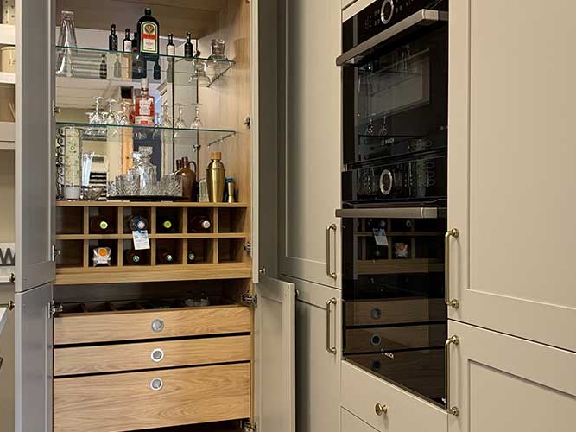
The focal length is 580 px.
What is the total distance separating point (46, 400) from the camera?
199 cm

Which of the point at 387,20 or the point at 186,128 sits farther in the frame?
the point at 186,128

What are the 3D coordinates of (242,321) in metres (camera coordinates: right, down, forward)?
(-0.18, 0.42, 2.34)

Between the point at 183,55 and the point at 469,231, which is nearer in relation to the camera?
the point at 469,231

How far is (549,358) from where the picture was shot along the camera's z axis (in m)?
1.07

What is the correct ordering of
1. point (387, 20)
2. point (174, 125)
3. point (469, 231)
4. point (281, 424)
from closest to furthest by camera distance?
point (469, 231), point (387, 20), point (281, 424), point (174, 125)

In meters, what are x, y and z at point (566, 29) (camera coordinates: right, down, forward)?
(0.49, -0.33, 1.05)

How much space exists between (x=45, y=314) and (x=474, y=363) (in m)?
1.43

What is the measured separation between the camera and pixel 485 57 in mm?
1259

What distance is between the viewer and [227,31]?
2.60 metres

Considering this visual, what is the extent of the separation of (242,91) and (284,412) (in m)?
1.28

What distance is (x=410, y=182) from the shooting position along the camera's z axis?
1.53m

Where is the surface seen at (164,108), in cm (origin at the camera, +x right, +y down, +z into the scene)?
(-55, -48, 258)

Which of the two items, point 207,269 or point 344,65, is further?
point 207,269

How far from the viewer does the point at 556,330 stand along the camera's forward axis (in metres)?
1.06

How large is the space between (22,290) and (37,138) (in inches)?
19.5

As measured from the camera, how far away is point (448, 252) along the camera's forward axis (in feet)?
4.46

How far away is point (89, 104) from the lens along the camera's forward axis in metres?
2.40

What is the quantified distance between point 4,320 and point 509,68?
51.9 inches

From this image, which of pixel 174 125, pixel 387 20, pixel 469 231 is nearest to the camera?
pixel 469 231

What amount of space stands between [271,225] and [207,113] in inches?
25.3

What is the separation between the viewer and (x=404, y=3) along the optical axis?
1.55 m

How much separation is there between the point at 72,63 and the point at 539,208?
195cm
